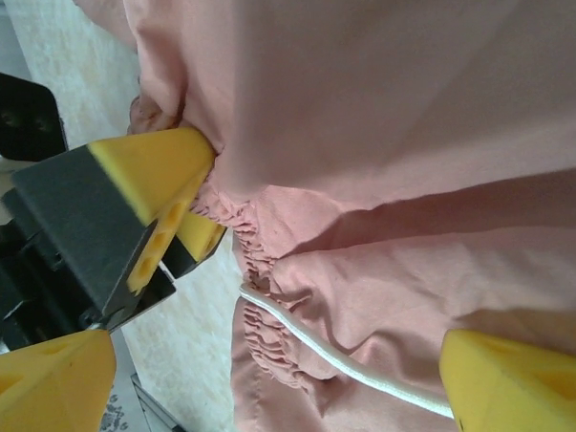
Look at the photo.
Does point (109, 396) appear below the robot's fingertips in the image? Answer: yes
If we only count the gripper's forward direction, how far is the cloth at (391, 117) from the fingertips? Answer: 0.033 meters
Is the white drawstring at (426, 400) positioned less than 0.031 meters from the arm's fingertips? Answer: no
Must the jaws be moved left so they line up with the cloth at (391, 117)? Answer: no
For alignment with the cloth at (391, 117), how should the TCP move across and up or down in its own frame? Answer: right: 0.031 meters, then up: 0.050 meters
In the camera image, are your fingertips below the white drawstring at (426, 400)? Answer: no
